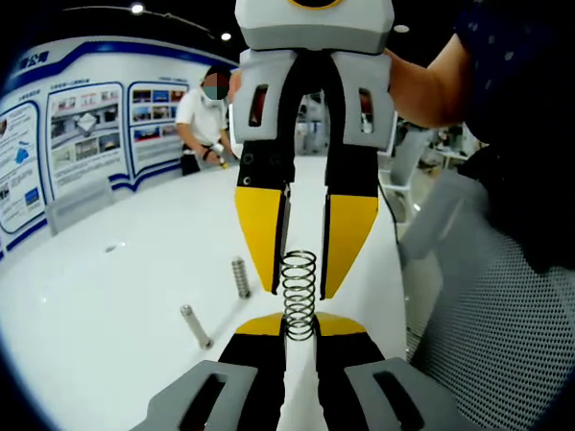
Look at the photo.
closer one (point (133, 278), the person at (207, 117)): point (133, 278)
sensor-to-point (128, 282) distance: 25 centimetres
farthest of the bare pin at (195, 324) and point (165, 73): point (165, 73)
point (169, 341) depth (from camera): 17 centimetres
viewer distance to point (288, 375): 14 centimetres
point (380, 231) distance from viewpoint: 39 centimetres
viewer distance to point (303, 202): 57 centimetres
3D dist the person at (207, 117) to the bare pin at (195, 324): 156 centimetres
